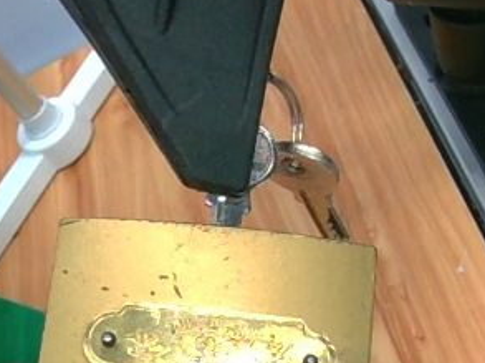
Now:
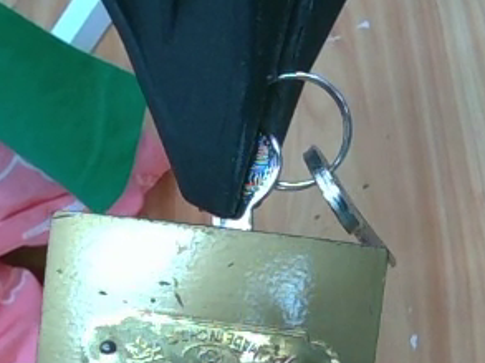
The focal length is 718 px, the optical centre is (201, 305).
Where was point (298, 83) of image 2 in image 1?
moved
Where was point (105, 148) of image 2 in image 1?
out of view
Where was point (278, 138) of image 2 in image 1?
moved
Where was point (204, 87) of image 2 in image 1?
moved
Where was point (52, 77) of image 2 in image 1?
out of view
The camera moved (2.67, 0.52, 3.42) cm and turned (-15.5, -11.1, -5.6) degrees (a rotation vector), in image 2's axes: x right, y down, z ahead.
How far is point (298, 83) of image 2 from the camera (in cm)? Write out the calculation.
In image 1: it moved, so can't triangulate
Estimated depth ≈ 13.8 cm
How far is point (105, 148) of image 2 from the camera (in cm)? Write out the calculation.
In image 1: out of view, so can't triangulate
Estimated depth ≈ 30.6 cm
